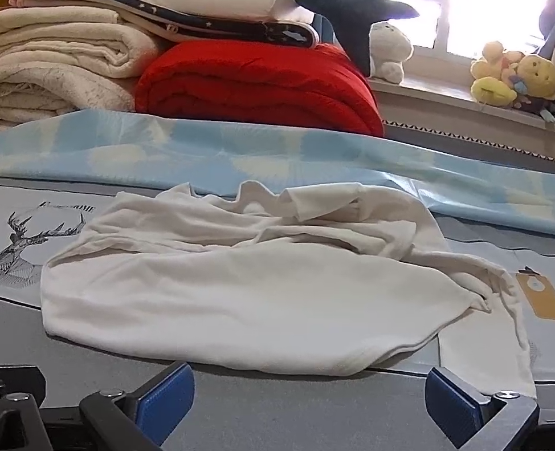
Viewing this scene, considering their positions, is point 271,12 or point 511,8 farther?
point 511,8

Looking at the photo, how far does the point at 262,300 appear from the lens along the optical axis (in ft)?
1.503

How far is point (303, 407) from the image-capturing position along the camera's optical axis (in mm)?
342

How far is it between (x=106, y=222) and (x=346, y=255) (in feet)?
1.103

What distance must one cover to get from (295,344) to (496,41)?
5.050 ft

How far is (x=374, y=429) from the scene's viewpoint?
32.2 cm

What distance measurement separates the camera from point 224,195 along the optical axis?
758 mm

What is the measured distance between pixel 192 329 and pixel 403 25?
84.75 inches

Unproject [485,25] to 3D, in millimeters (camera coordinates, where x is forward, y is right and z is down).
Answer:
(1890, 1062, -1090)

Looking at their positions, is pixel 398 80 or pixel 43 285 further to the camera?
pixel 398 80

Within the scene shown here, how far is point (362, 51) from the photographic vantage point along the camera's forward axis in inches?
40.90

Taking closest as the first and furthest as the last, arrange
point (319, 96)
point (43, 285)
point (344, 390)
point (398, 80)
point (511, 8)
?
point (344, 390) → point (43, 285) → point (319, 96) → point (398, 80) → point (511, 8)

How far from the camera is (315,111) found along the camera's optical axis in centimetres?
89.1

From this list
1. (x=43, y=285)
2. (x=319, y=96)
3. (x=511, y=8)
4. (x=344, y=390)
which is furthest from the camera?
(x=511, y=8)

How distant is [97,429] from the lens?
0.074m

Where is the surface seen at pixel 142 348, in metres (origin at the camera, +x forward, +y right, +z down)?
(0.386, -0.131, 0.115)

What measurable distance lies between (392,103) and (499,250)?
0.851m

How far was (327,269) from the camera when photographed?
506 millimetres

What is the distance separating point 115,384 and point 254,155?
59.4 centimetres

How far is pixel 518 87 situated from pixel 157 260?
139.2 cm

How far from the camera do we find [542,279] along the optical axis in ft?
1.851

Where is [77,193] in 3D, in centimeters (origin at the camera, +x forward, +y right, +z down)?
(73.4, -37.2, -6.7)

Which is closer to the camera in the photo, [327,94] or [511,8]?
[327,94]
